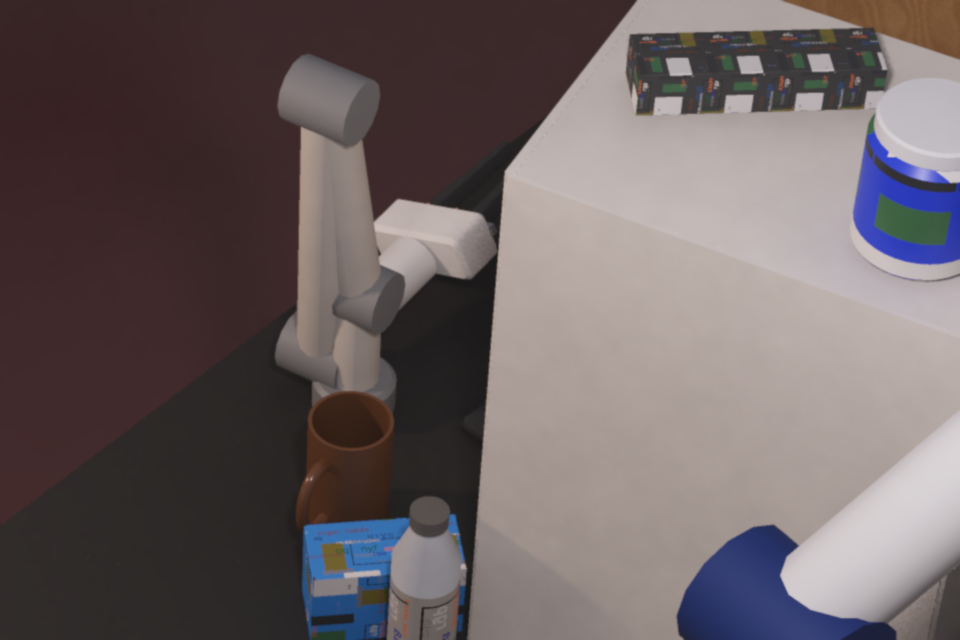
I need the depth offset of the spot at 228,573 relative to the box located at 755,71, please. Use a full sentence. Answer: The distance from the camera to the spot at 228,573 exceeds that to the box located at 755,71 by 0.34 m.
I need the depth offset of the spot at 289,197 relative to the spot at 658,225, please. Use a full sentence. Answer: The distance from the camera to the spot at 289,197 exceeds that to the spot at 658,225 by 1.83 m.
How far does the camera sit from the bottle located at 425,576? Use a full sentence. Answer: The distance between the camera and the bottle located at 425,576 comes out to 2.48 m.
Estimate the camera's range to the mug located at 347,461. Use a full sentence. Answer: Measured from the camera, the mug located at 347,461 is 2.60 m away.
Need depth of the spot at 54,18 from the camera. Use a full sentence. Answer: In camera coordinates, the spot at 54,18 has a depth of 4.29 m.
